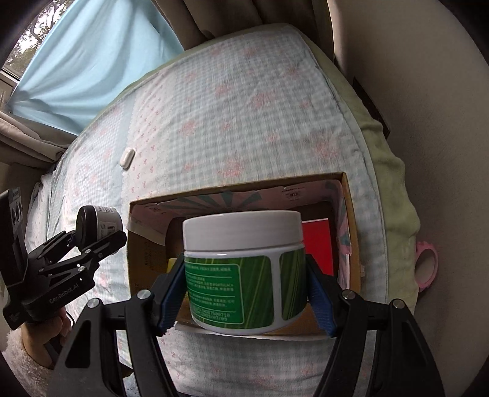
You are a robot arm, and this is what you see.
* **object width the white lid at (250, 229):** 1.5cm
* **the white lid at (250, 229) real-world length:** 5.8cm
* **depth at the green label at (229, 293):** 7.4cm
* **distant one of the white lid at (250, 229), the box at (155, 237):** the box
